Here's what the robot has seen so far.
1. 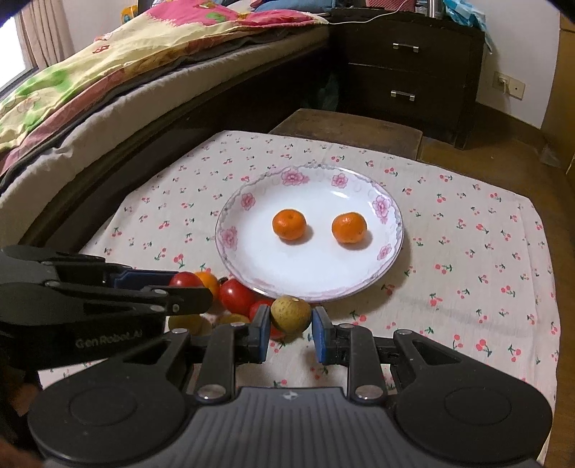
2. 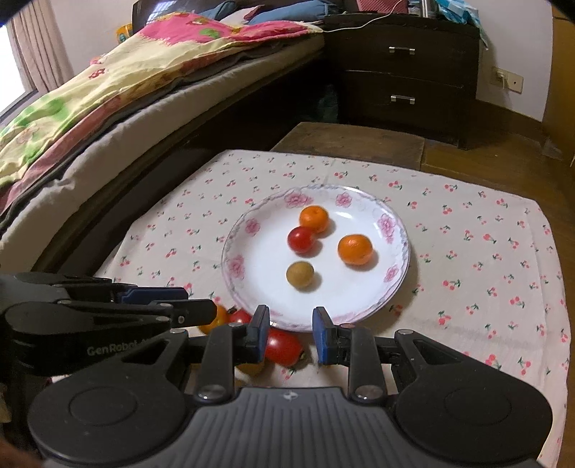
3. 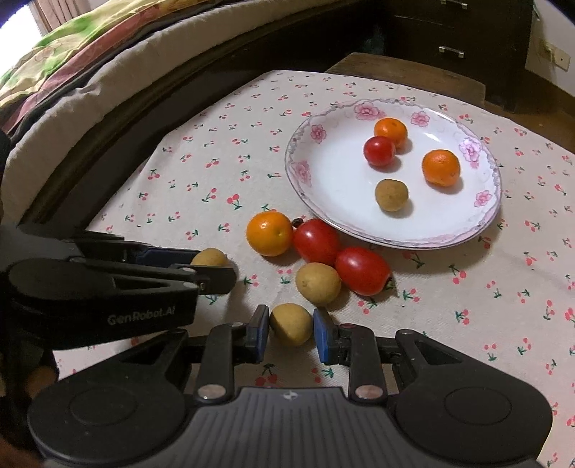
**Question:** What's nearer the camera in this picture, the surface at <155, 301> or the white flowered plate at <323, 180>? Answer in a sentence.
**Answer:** In this photo, of the surface at <155, 301> and the white flowered plate at <323, 180>, the one closer to the camera is the surface at <155, 301>.

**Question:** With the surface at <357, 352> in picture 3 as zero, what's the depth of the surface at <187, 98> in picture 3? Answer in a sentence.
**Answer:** The surface at <187, 98> in picture 3 is more remote from the camera than the surface at <357, 352> in picture 3 by 0.25 meters.

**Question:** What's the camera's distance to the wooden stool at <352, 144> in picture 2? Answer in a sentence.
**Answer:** The distance between the lens and the wooden stool at <352, 144> in picture 2 is 0.46 meters.

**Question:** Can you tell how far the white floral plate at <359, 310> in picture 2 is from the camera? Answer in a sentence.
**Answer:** The image puts the white floral plate at <359, 310> in picture 2 at a depth of 0.22 meters.

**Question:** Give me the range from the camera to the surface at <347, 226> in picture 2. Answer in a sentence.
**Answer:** The camera is separated from the surface at <347, 226> in picture 2 by 0.30 meters.

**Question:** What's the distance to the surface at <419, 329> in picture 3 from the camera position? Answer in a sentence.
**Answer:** The surface at <419, 329> in picture 3 has a depth from the camera of 0.16 meters.

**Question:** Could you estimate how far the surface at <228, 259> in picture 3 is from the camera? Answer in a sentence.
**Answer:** Along the camera's viewing axis, the surface at <228, 259> in picture 3 is 0.21 meters out.

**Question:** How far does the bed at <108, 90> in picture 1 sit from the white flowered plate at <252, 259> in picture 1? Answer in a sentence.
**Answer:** The white flowered plate at <252, 259> in picture 1 and the bed at <108, 90> in picture 1 sit about 0.36 meters from each other.

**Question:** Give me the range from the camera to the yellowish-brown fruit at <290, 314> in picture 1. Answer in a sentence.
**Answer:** The camera sees the yellowish-brown fruit at <290, 314> in picture 1 at a depth of 0.14 meters.

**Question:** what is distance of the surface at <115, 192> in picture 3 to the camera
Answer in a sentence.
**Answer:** Looking through the camera, the surface at <115, 192> in picture 3 is about 0.29 meters away.

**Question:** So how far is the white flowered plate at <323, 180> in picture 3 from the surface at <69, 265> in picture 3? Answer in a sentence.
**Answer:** The distance separating the white flowered plate at <323, 180> in picture 3 and the surface at <69, 265> in picture 3 is roughly 0.20 meters.

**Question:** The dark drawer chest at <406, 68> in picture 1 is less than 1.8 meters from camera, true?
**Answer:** yes

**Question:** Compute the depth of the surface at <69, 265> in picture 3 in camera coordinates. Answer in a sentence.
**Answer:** The camera sees the surface at <69, 265> in picture 3 at a depth of 0.09 meters.

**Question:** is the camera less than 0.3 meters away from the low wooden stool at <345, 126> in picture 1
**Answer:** no

